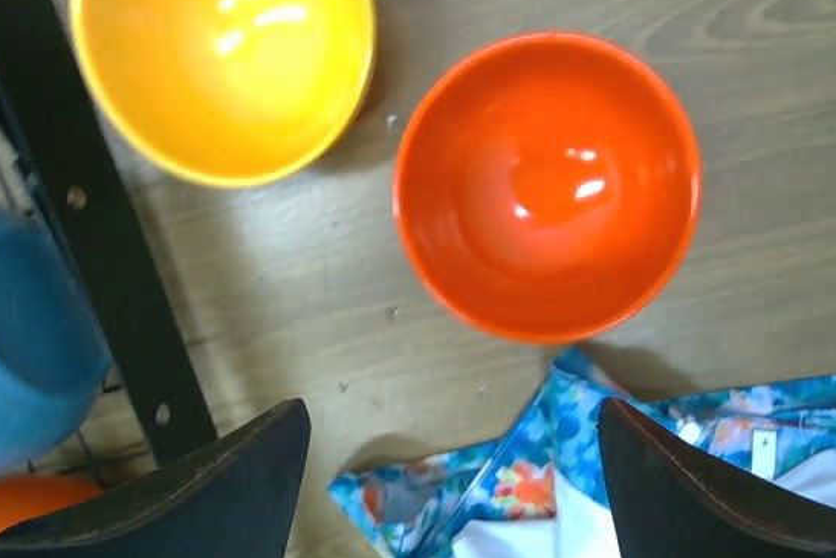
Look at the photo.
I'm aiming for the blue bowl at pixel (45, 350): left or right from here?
left
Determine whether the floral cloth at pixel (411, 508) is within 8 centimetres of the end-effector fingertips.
no
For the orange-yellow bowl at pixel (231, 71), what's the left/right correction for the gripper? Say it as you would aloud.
ten centimetres left
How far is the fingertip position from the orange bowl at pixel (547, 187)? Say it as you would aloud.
thirteen centimetres
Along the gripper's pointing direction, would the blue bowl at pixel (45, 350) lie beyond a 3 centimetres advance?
yes
